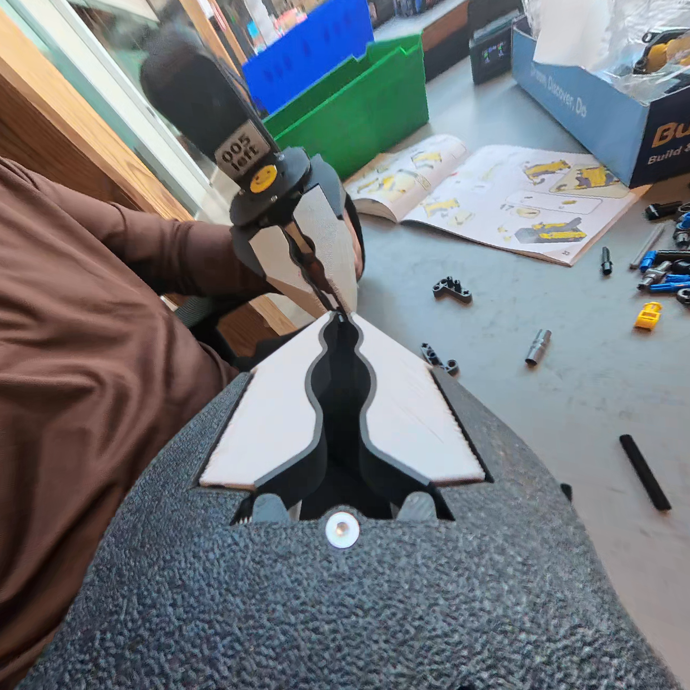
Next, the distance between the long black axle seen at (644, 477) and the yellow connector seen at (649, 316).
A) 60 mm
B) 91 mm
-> B) 91 mm
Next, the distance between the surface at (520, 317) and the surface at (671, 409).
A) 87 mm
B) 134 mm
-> A) 87 mm
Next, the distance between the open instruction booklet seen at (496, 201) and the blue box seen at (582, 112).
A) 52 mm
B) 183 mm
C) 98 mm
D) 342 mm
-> C) 98 mm
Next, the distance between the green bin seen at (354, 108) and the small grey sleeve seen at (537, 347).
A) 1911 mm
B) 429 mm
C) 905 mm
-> B) 429 mm
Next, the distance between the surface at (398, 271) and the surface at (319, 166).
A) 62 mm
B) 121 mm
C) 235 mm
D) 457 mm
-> B) 121 mm
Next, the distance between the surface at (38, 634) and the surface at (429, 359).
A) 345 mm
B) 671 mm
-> A) 345 mm
